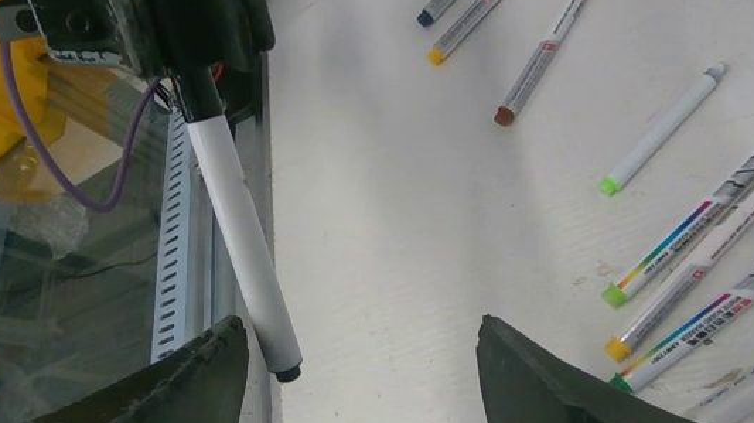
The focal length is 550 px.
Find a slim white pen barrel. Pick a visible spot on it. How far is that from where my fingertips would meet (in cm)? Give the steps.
Where the fingertips would meet: at (363, 328), depth ≈ 14.9 cm
Slim white pen barrel: at (211, 135), depth ≈ 12.1 cm
Forward = object depth − fingertip depth = 12.1 − 14.9 = -2.8 cm
Right of the fingertips ≈ -3.3 cm
Down from the fingertips ≈ -4.6 cm
Straight-line distance = √(forward² + right² + down²) = √((-2.8)² + (-3.3)² + (-4.6)²) = 6.3 cm
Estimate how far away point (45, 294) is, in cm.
54.5
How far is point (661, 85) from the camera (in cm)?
28.0
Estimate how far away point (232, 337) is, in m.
0.131
